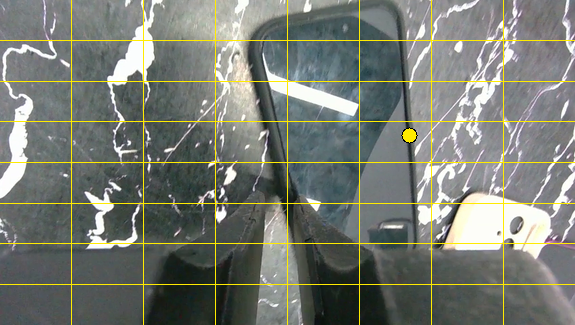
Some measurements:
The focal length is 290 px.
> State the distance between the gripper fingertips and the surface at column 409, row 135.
0.085 m
